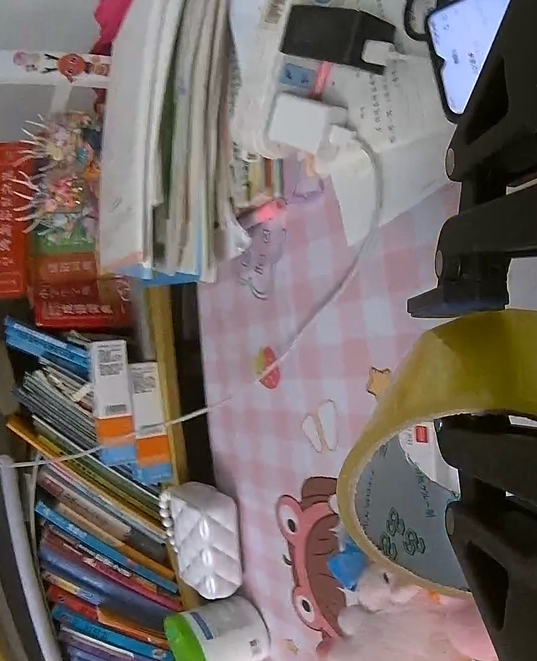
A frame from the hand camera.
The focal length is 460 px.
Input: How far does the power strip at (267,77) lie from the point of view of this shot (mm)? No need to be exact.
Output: 292 millimeters
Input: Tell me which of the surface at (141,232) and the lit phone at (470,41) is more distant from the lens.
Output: the surface at (141,232)
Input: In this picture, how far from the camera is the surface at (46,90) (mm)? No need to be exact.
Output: 478 millimeters
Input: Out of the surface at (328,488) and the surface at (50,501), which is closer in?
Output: the surface at (328,488)
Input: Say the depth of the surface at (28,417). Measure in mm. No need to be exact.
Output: 524 millimeters
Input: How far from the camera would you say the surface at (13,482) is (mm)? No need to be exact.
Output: 482 millimeters
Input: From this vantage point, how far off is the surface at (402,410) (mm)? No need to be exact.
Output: 97 millimeters
